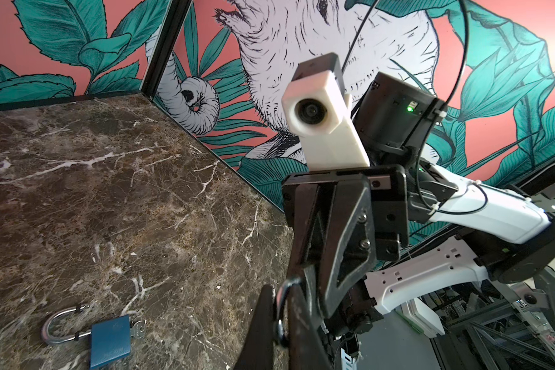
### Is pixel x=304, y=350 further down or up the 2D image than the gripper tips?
Down

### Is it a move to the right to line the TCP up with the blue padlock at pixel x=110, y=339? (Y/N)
N

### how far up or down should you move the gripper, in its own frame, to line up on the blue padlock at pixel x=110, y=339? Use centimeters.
20 centimeters down

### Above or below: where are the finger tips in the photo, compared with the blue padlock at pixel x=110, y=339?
Above

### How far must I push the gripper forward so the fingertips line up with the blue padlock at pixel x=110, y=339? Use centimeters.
Approx. 9 centimeters

